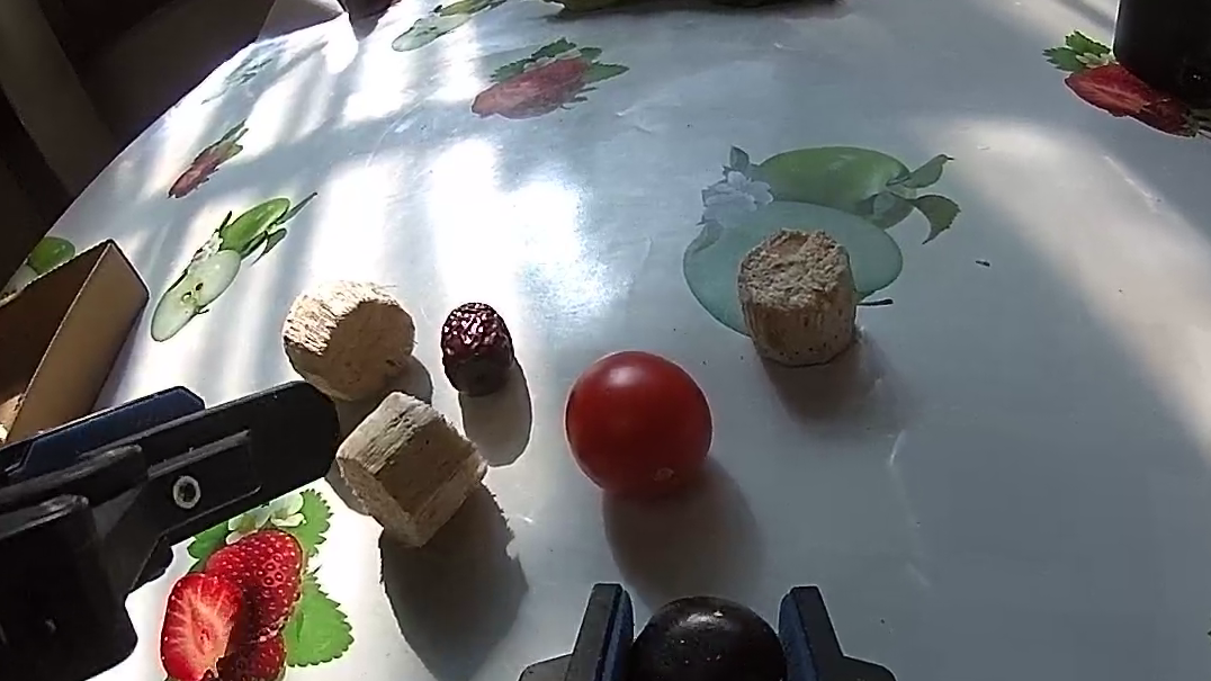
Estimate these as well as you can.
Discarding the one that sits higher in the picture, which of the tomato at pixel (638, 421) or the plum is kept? the plum
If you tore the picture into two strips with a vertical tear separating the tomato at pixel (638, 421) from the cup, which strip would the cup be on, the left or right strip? right
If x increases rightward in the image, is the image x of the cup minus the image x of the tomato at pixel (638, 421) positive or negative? positive
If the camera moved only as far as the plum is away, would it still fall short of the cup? yes
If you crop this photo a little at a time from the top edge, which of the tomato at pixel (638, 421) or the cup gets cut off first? the cup
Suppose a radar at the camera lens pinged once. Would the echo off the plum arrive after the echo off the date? no
